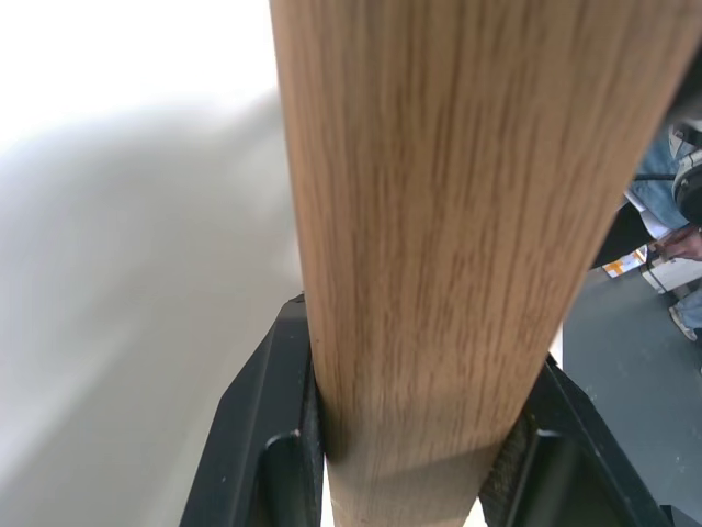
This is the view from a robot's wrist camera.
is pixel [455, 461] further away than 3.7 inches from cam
No.
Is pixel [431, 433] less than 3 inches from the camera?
Yes.
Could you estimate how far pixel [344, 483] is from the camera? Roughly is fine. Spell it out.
Three inches.
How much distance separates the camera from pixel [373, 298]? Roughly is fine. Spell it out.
Two inches.
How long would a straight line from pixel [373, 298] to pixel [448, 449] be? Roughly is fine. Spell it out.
One inch.
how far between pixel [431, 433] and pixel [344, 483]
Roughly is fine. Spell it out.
One inch.
